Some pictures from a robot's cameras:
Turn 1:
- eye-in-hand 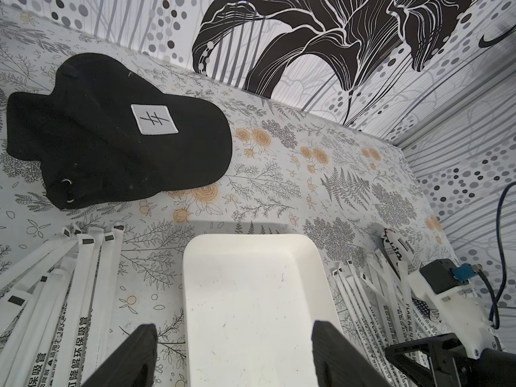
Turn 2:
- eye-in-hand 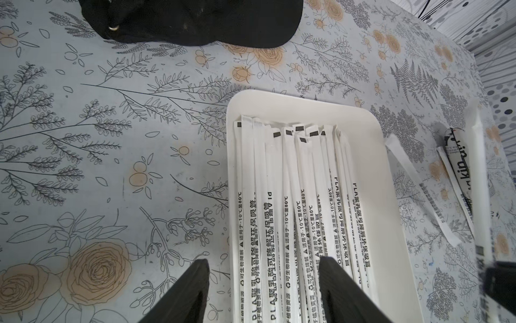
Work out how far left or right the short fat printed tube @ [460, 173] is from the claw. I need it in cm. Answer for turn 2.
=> That's 33.7 cm to the right.
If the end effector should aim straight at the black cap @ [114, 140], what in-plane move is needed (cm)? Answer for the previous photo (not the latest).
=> Go 11.2 cm to the left and 4.0 cm up.
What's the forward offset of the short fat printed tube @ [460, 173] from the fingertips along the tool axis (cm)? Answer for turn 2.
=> Estimated 20.2 cm.
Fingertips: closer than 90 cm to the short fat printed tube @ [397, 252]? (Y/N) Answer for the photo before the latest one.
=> Y.
